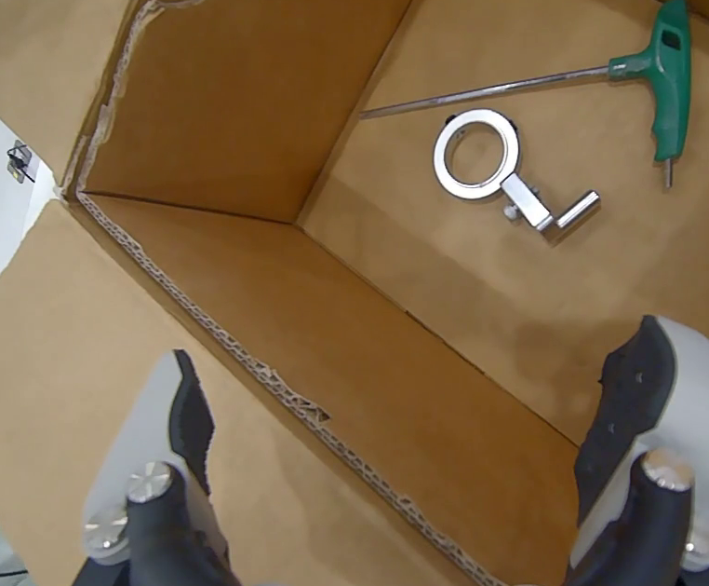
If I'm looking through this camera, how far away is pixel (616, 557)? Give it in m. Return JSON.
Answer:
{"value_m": 0.058}
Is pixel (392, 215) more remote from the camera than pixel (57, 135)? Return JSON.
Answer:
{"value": true}
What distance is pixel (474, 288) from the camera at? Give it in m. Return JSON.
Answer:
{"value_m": 0.268}
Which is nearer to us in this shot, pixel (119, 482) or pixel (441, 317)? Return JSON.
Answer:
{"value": "pixel (119, 482)"}
